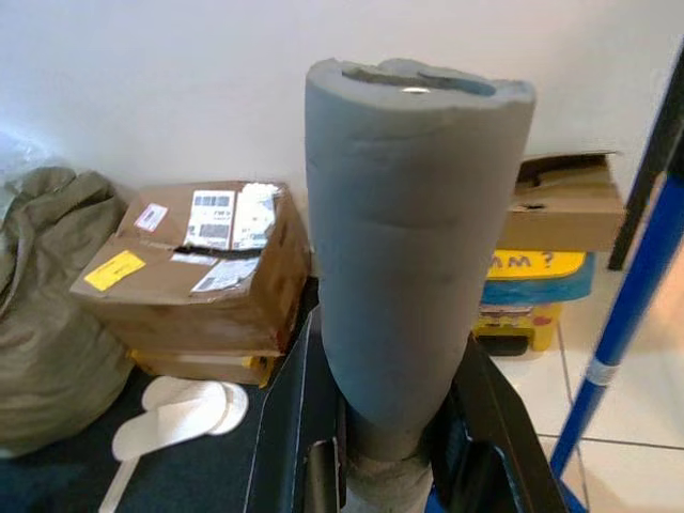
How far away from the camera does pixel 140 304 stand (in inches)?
30.91

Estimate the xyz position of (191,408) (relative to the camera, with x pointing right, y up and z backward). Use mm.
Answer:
(-322, -337, -928)

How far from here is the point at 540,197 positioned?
2.154 feet

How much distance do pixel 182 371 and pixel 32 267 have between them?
35.5cm

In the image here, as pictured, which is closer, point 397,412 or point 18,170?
point 397,412

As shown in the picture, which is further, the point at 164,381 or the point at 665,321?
the point at 164,381

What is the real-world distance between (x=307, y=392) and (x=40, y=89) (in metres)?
1.03

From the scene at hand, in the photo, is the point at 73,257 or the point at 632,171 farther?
the point at 73,257

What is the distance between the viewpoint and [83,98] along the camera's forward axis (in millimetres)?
835

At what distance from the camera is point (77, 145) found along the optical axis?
929mm

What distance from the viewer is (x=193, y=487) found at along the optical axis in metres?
0.83

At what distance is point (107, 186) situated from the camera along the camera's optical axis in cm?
98.6

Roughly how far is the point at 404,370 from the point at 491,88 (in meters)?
0.04

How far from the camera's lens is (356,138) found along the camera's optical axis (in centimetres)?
6.2

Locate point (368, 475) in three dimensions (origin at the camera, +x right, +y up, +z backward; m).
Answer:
(0.005, -0.041, -0.079)

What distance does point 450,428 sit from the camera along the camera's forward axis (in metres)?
0.07

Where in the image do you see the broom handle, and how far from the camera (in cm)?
(412, 224), 6.5 cm

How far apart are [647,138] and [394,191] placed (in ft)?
2.71
